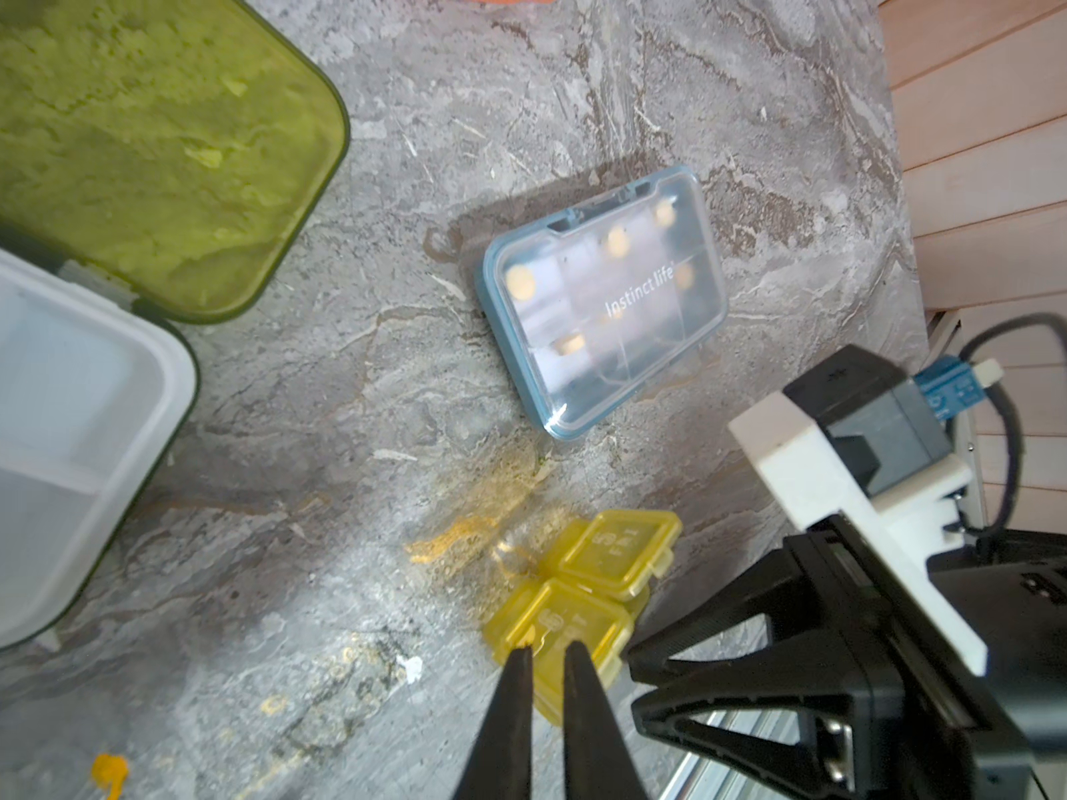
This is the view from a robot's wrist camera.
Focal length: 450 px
Query: I need the width of the blue-grey pillbox at (x=601, y=298).
1: 4.0 centimeters
2: 6.4 centimeters
Result: 2: 6.4 centimeters
Query: i need the depth for the blue-grey pillbox at (x=601, y=298)
1: 31.8 centimeters
2: 15.8 centimeters
3: 64.2 centimeters
4: 7.8 centimeters
Result: 2: 15.8 centimeters
Query: Camera-to-lime-green pillbox at (x=128, y=138) range?
1: 10.3 centimeters
2: 3.7 centimeters
3: 6.2 centimeters
4: 2.3 centimeters
Result: 1: 10.3 centimeters
